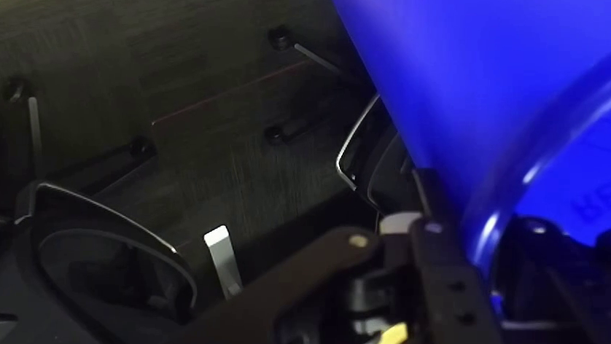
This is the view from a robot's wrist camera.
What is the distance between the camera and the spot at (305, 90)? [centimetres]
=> About 180.8 centimetres from the camera.
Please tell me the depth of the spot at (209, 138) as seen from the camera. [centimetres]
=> The camera is 174.0 centimetres from the spot at (209, 138).
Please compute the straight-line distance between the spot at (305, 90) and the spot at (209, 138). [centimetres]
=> Best guess: 35.3 centimetres.
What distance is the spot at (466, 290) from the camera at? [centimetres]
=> Estimated at 9.5 centimetres.
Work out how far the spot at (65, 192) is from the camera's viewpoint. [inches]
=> The camera is 46.8 inches from the spot at (65, 192).
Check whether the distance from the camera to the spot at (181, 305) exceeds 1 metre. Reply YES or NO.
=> YES
